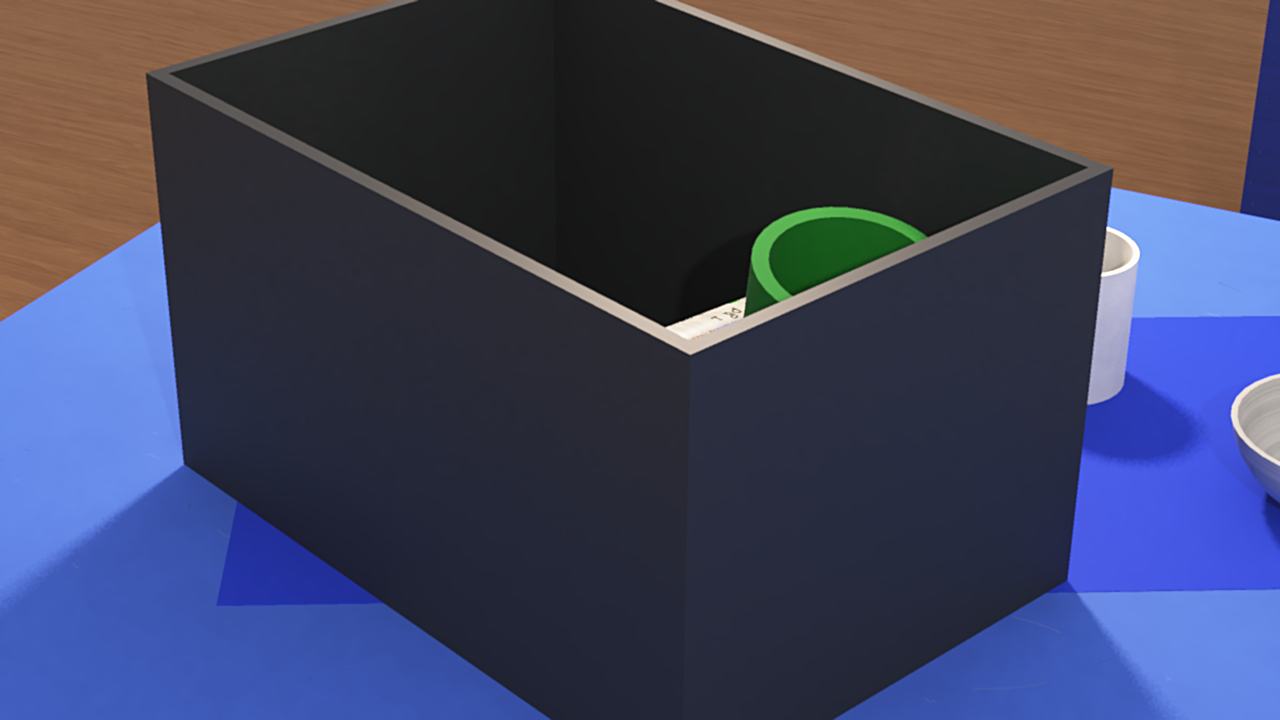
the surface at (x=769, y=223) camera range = 124 centimeters
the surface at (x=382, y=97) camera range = 126 centimeters
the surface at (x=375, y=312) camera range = 107 centimeters
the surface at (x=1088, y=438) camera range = 130 centimeters
